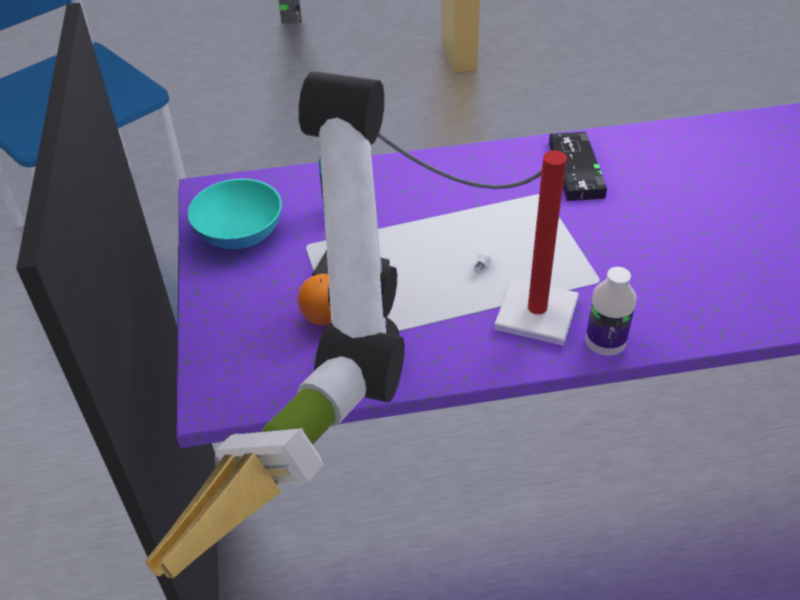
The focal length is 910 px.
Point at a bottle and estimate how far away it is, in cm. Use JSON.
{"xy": [611, 313], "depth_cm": 122.4}
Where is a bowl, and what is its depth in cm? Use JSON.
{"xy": [235, 213], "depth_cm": 151.4}
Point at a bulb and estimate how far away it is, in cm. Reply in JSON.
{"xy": [482, 261], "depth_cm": 139.8}
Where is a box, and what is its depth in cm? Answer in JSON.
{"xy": [579, 166], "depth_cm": 155.2}
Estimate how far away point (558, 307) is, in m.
1.329
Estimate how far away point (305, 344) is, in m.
1.315
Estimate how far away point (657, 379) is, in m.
2.304
